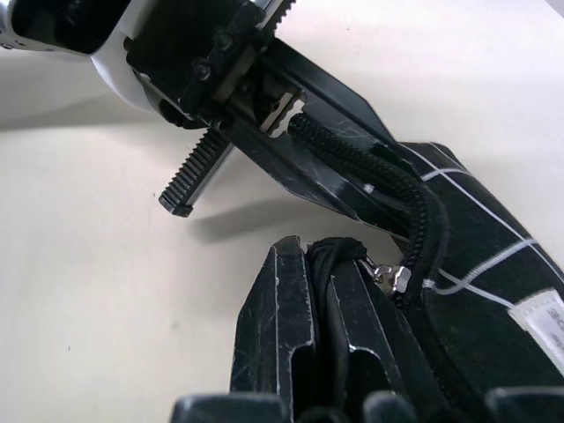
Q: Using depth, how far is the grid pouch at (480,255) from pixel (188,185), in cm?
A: The distance is about 10.6 centimeters.
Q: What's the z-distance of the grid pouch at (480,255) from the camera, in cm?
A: 9.3 centimeters from the camera.
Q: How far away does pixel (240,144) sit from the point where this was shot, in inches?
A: 4.4 inches, roughly.
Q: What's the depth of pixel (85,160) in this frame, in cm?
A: Around 18.7 centimeters.
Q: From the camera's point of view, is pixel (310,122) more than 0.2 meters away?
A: nope
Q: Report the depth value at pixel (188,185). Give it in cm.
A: About 14.3 centimeters from the camera.
